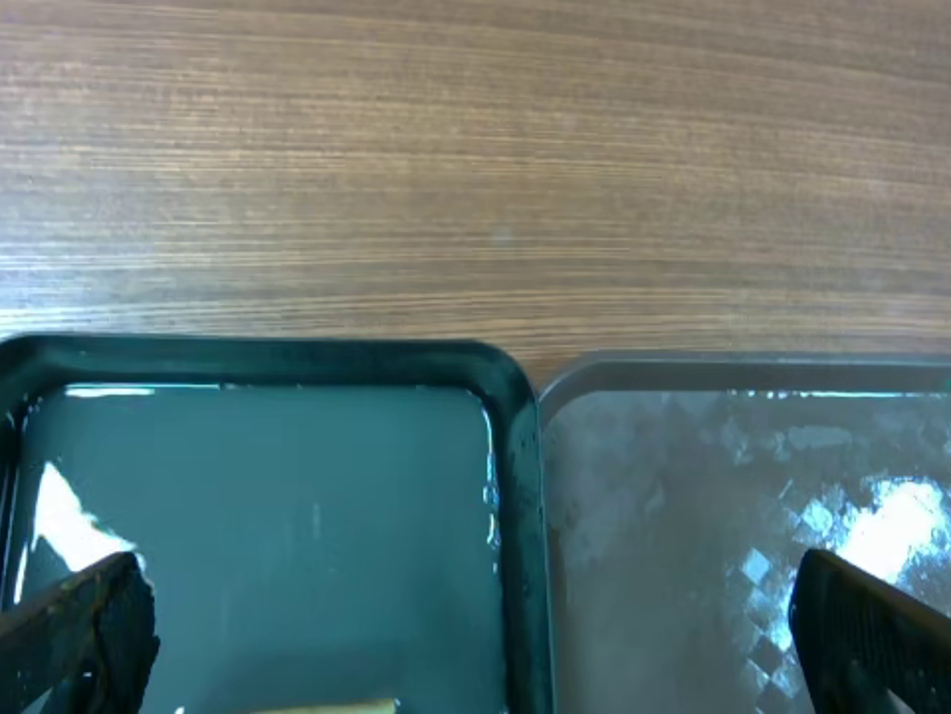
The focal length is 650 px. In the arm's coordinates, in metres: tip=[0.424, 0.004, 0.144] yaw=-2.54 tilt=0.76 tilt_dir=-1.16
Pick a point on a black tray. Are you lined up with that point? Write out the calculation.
Black tray: pixel (32, 365)
Spot straight below the gripper: (396, 562)
Gap right in the image ≈ -0.130 m
Gap up in the image ≈ 0.065 m
Image right, in the arm's axes = (cos(yaw), sin(yaw)) = (cos(-2.54), sin(-2.54)) = (-0.824, -0.566)
Image up, in the arm's axes = (-sin(yaw), cos(yaw)) = (0.566, -0.824)
Move = gap right * image right + gap up * image up = -0.130 * (-0.824, -0.566) + 0.065 * (0.566, -0.824) = (0.144, 0.020) m
Target = tip + move = (0.424, 0.004) + (0.144, 0.020) = (0.568, 0.024) m
Distance to move = sqrt(0.144^2 + 0.020^2) = 0.145 m
Lined up (within 0.02 m)? 0.145 >= 0.02, so no
